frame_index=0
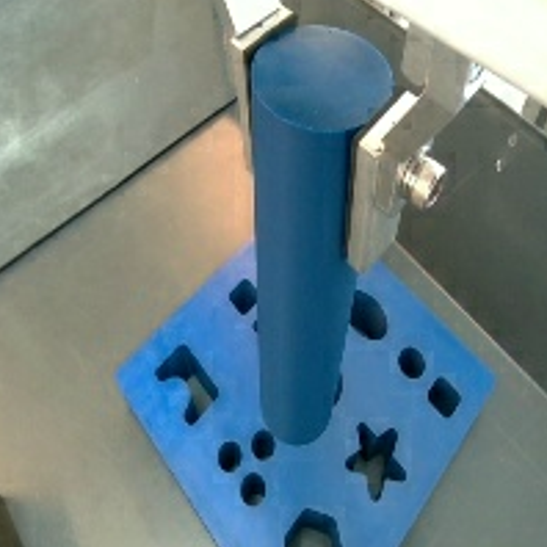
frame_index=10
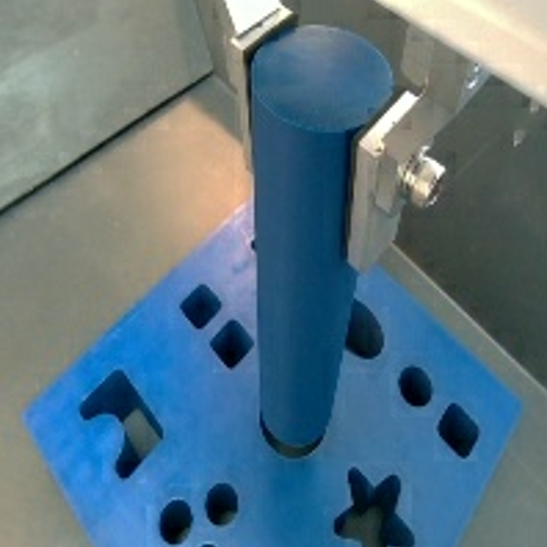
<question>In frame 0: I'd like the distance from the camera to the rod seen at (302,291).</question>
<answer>145mm</answer>
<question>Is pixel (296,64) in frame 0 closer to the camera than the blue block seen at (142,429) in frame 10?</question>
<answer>yep</answer>
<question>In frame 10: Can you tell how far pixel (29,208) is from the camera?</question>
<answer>409mm</answer>
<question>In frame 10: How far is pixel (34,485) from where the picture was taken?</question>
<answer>297mm</answer>
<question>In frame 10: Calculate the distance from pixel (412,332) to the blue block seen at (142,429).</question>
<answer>200mm</answer>
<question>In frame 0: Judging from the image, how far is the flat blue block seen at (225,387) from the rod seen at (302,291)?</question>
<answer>223mm</answer>
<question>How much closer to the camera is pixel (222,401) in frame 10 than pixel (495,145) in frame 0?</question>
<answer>90mm</answer>
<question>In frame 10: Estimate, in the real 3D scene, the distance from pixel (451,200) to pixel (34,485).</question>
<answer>346mm</answer>
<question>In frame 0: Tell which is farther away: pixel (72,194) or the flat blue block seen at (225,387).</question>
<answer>pixel (72,194)</answer>
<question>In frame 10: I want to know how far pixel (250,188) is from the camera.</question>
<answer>424mm</answer>
